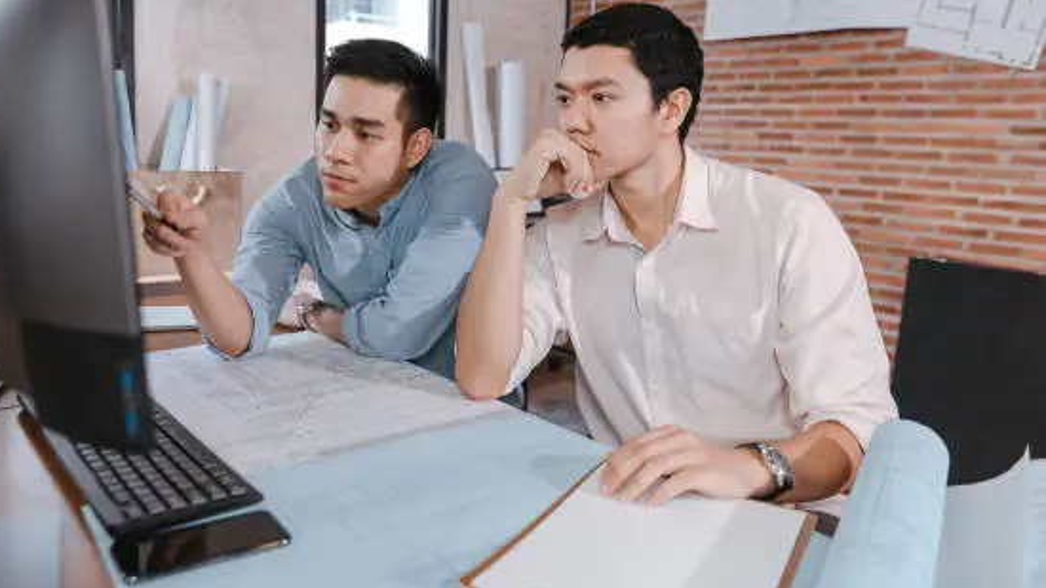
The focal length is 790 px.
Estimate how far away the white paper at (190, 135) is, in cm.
303.3
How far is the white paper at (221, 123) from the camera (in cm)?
311.9
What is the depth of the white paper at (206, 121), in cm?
306.4
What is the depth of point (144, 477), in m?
0.770
